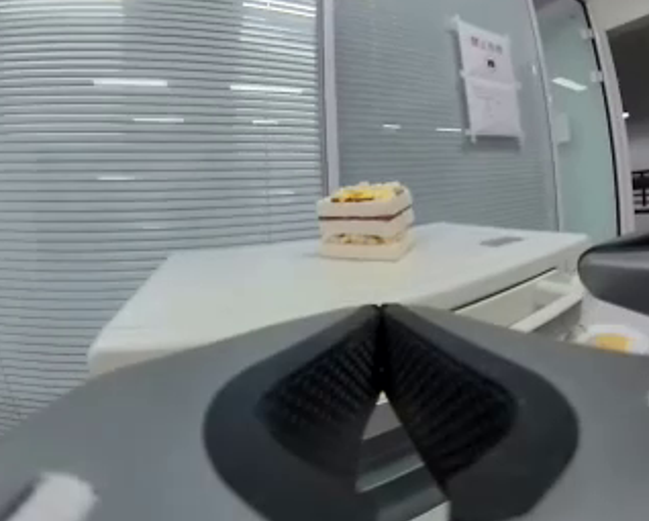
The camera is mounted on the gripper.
Straight-line distance, the spot located at x=325, y=282 to pixel x=225, y=137? Use meters.
Answer: 0.592 meters
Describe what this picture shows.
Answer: A dark gripper is in front of a white table with a layered food item on it, beside glass panels with blinds and a paper notice.
The spot located at x=325, y=282 is how far from the camera? Use meters.
Answer: 0.239 meters
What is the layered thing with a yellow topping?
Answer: It looks like a sandwich or a slice of layered cake.
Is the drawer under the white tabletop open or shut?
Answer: Partly open
